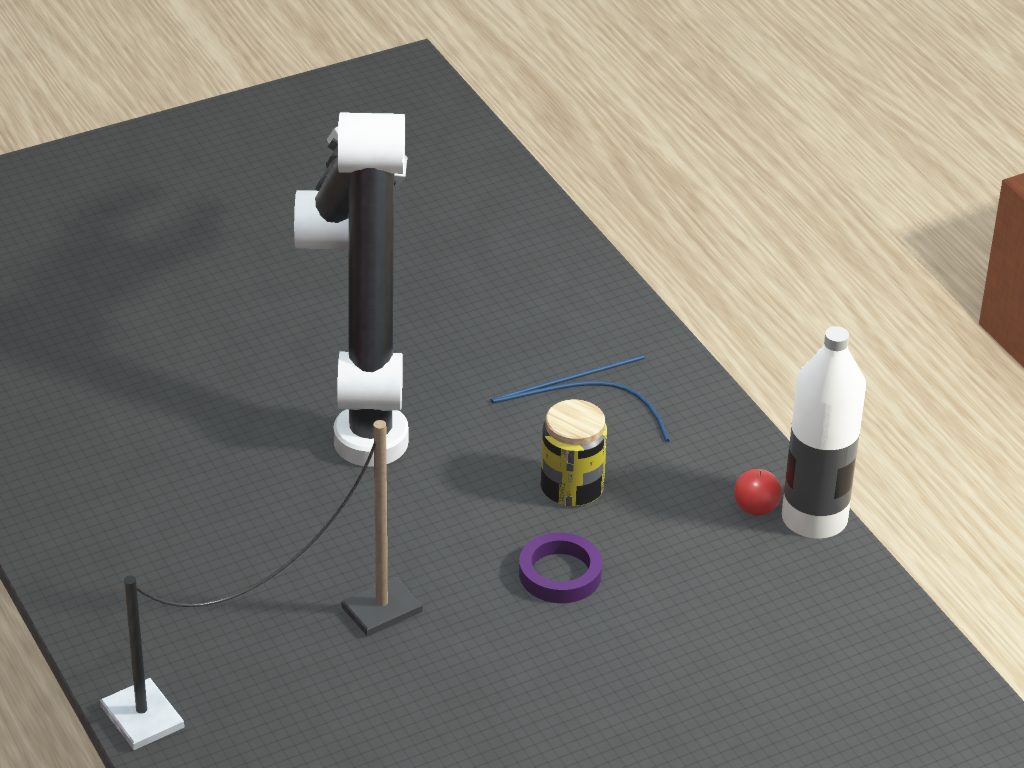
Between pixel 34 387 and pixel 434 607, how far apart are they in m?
0.700

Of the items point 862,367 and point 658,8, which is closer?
point 862,367

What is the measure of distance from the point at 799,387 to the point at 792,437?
87 millimetres

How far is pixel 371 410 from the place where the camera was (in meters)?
3.798

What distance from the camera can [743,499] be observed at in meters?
3.755

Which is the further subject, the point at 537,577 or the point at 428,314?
the point at 428,314

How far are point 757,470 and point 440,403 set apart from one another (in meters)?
0.465

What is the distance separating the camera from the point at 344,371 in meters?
3.768

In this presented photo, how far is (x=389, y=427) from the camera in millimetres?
3838

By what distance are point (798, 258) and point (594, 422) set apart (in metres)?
1.762

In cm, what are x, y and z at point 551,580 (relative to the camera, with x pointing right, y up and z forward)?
(5.0, -25.1, 364.7)

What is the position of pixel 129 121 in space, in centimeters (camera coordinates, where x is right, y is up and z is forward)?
(-59.4, 40.8, 443.9)

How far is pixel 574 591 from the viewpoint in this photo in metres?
3.640

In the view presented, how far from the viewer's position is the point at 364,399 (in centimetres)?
377.4

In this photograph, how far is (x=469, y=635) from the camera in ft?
11.819

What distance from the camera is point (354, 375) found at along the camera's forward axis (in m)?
3.766

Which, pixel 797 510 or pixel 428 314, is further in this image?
pixel 428 314
